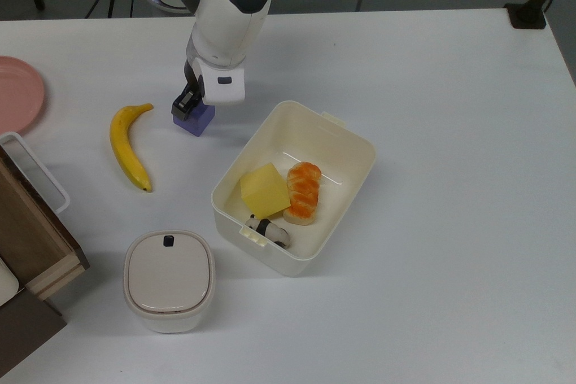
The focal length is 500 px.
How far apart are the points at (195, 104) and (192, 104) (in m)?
0.004
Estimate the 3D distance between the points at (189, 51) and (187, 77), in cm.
6.9
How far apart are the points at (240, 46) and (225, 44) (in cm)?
2.4
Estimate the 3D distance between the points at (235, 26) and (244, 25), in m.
0.01
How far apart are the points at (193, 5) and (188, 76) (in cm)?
13.7
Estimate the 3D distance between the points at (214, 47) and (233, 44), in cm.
3.1
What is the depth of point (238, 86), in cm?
75.3
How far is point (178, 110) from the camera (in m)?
0.86
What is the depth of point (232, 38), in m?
0.67
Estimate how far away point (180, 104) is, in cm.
83.8
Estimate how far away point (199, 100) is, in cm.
87.1
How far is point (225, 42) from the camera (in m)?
0.68
